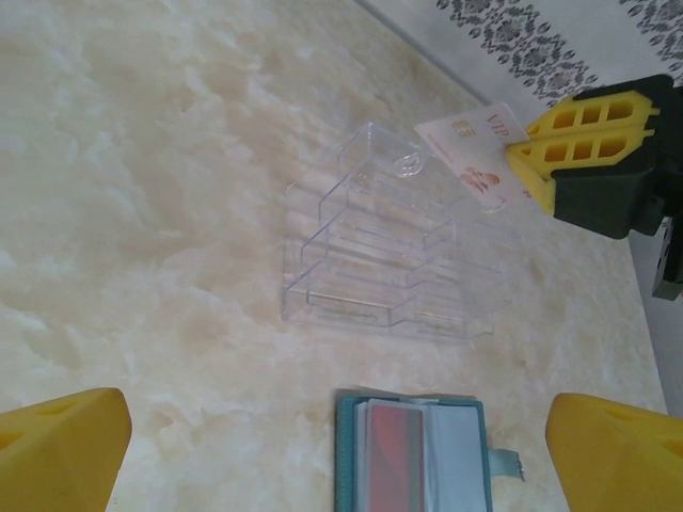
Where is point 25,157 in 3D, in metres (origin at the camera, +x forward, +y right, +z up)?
(0.223, -0.166, 0.055)

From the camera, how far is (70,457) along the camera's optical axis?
75mm

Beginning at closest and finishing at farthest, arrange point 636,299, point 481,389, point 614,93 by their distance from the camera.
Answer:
point 614,93 < point 481,389 < point 636,299

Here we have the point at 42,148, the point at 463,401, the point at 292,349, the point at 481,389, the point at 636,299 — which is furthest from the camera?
the point at 636,299

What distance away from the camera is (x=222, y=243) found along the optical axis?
27.7 cm

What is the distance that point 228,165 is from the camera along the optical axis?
11.74 inches

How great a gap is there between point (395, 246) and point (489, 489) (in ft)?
0.71

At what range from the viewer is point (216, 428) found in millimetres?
240

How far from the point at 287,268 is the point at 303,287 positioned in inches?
0.72

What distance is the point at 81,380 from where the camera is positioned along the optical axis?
8.20 inches

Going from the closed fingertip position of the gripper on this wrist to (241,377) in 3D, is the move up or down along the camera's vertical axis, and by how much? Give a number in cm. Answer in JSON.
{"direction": "down", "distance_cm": 3.8}

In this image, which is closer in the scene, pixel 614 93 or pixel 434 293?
pixel 614 93

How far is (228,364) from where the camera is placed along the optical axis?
25.5cm

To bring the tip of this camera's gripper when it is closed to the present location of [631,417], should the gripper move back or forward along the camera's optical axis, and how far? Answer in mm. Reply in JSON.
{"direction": "back", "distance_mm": 17}

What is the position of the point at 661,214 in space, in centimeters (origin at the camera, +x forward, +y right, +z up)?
(18.8, 14.8, 2.0)

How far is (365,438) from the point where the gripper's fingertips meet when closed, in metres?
0.21

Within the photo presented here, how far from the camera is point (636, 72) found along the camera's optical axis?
0.56 metres

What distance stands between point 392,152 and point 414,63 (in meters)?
0.15

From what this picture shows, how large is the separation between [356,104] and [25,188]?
0.28 m

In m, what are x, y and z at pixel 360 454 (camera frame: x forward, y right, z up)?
(0.279, 0.017, -0.130)

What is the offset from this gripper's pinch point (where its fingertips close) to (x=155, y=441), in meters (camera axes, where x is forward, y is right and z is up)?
(0.126, -0.095, -0.062)

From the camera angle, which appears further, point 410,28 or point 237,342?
point 410,28

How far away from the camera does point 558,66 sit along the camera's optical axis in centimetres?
55.5

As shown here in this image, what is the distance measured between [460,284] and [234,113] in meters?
0.26

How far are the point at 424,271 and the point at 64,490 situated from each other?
1.129 ft

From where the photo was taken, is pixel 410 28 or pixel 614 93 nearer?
pixel 614 93

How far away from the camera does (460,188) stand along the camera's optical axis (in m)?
0.47
